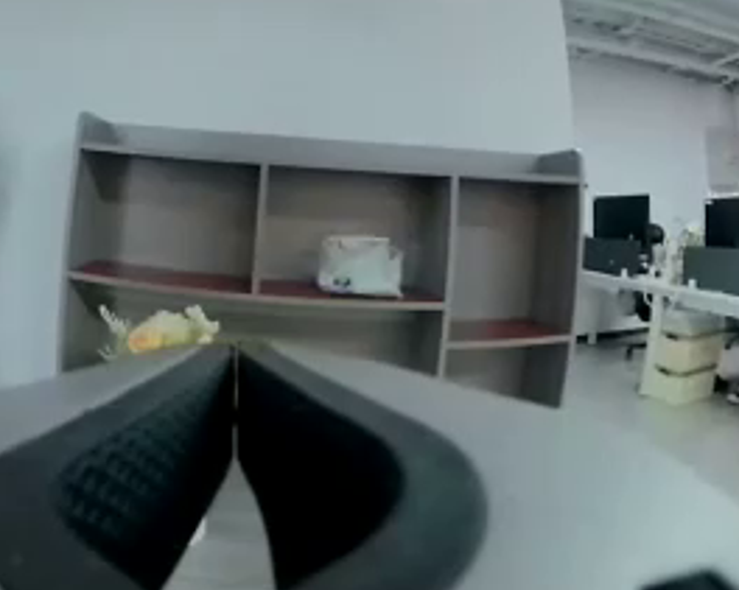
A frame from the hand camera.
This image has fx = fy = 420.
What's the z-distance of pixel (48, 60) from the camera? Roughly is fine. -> about 22 inches
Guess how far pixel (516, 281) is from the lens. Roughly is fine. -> about 36 inches
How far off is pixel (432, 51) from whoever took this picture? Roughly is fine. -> about 30 inches
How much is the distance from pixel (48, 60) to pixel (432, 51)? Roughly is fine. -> about 31 inches
